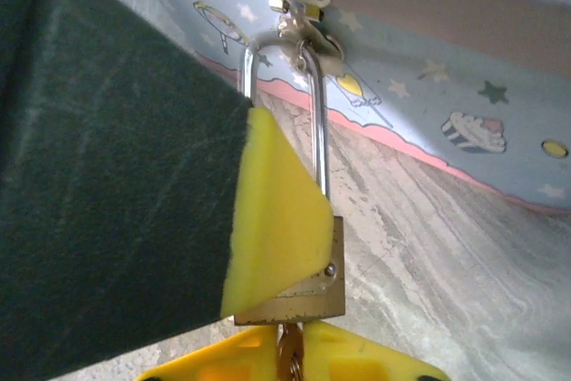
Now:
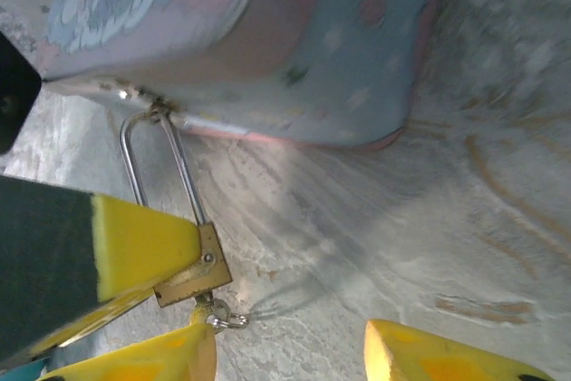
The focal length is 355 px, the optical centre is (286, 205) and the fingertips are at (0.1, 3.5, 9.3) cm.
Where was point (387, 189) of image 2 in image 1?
[511, 260]
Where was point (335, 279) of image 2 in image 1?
[417, 336]
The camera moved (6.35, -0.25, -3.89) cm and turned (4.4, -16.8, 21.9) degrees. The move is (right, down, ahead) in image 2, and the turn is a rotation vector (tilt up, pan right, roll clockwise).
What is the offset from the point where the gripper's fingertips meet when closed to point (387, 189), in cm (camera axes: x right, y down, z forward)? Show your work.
Same point in image 1: (511, 260)
Lens distortion: small
Without the rotation = (511, 260) rotated by (-4.4, 16.8, -21.9) degrees = (709, 169)
Disparity in x = 709 - 387 = 322 px
Pixels from centre = 709 - 286 = 423 px
Depth = (focal length · move right - pixels from centre · move ahead) / disparity = (355 · 6.35 - 423 · (-3.89)) / 322 = (2254.25 - (-1645.47)) / 322 = 3899.72 / 322 = 12.1 cm
Right of the camera = (x - centre x) · depth / focal length = (387 - 286) · 12.1 / 355 = 3.4 cm
Down from the camera = (y - centre y) · depth / focal length = (189 - 205) · 12.1 / 355 = -0.5 cm
From the fingertips = (right, down, depth) - fingertips = (3.4, -0.5, 12.1) - (0.1, 3.5, 9.3) = (3.3, -4.0, 2.8) cm
Between the fingers? no
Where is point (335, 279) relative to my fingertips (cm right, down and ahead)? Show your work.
Same point in image 1: (417, 336)
Lens distortion: small
Without the rotation = (417, 336) rotated by (-4.4, 16.8, -21.9) degrees = (617, 302)
Disparity in x = 617 - 335 = 282 px
Pixels from centre = 617 - 286 = 331 px
Depth = (focal length · move right - pixels from centre · move ahead) / disparity = (355 · 6.35 - 331 · (-3.89)) / 282 = (2254.25 - (-1287.59)) / 282 = 3541.84 / 282 = 12.6 cm
Right of the camera = (x - centre x) · depth / focal length = (335 - 286) · 12.6 / 355 = 1.7 cm
Down from the camera = (y - centre y) · depth / focal length = (279 - 205) · 12.6 / 355 = 2.6 cm
From the fingertips = (right, down, depth) - fingertips = (1.7, 2.6, 12.6) - (0.1, 3.5, 9.3) = (1.6, -0.9, 3.3) cm
Between the fingers? no
